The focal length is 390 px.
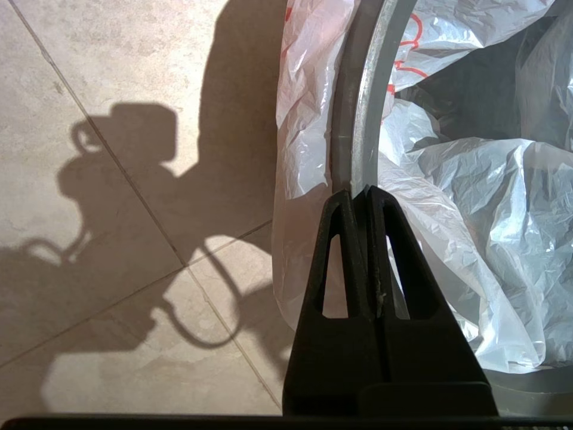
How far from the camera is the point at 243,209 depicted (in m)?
0.41

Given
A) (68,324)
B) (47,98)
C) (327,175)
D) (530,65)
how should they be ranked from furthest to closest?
(68,324), (47,98), (530,65), (327,175)

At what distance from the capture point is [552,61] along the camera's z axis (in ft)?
0.67

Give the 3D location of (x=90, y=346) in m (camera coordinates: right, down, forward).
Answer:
(-0.202, 0.135, 0.412)

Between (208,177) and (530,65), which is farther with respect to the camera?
(208,177)

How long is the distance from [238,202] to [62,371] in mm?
249

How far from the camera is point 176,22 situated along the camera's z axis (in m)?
0.36

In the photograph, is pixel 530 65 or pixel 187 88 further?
pixel 187 88

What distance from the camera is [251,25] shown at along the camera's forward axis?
0.37 metres

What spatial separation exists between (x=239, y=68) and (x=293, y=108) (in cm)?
25.9

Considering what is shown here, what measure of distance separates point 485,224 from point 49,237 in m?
0.38

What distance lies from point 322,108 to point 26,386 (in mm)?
441

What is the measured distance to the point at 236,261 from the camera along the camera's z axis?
1.389 ft

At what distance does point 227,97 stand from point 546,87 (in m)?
0.27

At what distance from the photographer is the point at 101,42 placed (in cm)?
35.1

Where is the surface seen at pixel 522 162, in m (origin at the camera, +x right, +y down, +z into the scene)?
(0.145, -0.032, 0.225)

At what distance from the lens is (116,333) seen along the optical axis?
1.363ft

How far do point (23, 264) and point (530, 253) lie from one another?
42.4 cm

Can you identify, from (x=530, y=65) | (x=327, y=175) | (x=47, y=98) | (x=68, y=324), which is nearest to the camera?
(x=327, y=175)

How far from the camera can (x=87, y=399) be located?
16.75 inches

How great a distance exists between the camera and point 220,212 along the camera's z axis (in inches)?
16.03

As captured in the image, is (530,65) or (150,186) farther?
(150,186)

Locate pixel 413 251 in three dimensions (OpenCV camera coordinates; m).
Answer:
(0.034, 0.010, 0.102)
